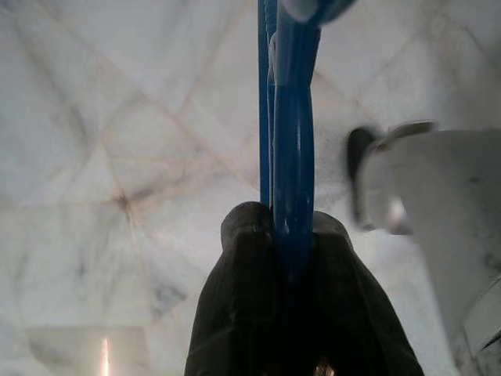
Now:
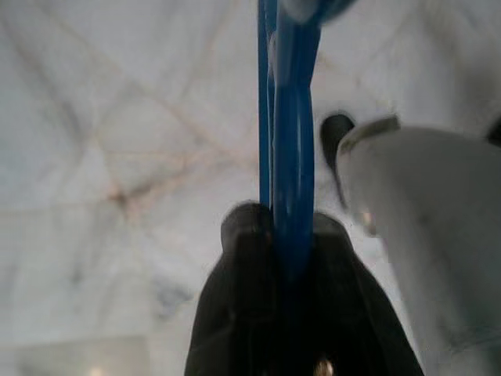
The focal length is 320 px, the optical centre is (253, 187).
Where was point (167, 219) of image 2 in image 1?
[166, 223]
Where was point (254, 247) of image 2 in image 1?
on the gripper
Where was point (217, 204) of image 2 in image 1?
[214, 212]
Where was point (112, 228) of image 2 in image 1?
[114, 227]
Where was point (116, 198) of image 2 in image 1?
[119, 200]
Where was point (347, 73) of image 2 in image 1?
[346, 91]
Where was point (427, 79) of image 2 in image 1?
[426, 101]
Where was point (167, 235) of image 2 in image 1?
[166, 237]
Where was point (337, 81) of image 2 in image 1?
[336, 99]
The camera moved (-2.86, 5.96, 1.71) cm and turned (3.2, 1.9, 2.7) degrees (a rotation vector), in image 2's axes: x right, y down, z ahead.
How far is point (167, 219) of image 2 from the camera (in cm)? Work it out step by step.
Same point in image 1: (166, 223)
Lens distortion: small
Without the rotation = (166, 223) rotated by (-3.2, -1.9, -2.7) degrees = (156, 246)
Disparity in y = 246 - 219 = 27 px
Pixels from centre = 246 - 187 = 59 px
Depth = (focal length * move down - pixels from centre * move ahead) / disparity = (320 * 5.96 - 59 * 1.71) / 27 = (1907.2 - 100.89) / 27 = 1806.31 / 27 = 66.9 cm
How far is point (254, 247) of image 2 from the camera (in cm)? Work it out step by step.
Same point in image 1: it moves with the camera, so can't triangulate
Depth by eye ≈ 6.9 cm
